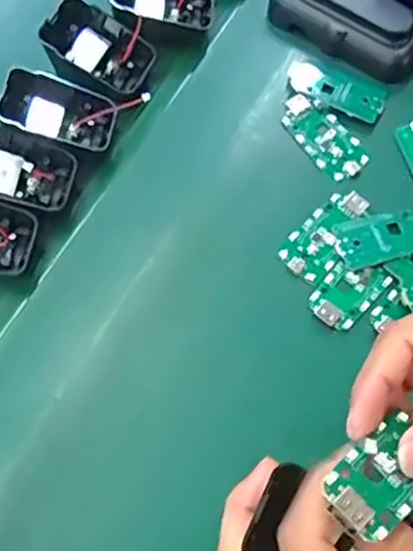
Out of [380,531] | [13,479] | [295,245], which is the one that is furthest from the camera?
[295,245]

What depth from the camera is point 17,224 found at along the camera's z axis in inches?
15.12

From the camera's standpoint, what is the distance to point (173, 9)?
45.6cm

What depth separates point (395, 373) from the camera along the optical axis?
246 mm

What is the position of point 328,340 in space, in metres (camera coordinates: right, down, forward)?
(0.071, 0.038, 0.369)

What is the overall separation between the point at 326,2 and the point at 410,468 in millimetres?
320

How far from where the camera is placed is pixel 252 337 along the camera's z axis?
374 millimetres

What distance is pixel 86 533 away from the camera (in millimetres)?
350

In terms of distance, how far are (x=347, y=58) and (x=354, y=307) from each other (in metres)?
0.177

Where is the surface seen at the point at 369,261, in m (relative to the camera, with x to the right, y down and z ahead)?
(0.097, -0.008, 0.382)

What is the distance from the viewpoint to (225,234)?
0.399 meters

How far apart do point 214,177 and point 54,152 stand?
10.1 centimetres

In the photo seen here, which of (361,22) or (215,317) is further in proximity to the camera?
(361,22)

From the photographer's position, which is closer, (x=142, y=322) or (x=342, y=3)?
(x=142, y=322)

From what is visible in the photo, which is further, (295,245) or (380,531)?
(295,245)

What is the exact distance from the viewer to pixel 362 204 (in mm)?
398

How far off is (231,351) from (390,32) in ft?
0.761

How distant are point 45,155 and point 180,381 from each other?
0.536 feet

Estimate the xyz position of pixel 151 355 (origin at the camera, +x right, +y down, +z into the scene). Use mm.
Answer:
(-32, 48, 374)

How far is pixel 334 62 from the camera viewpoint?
17.58 inches

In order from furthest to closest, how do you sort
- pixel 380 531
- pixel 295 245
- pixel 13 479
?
pixel 295 245 → pixel 13 479 → pixel 380 531

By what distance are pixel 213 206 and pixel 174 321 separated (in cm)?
8.2

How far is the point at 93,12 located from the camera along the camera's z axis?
17.14 inches
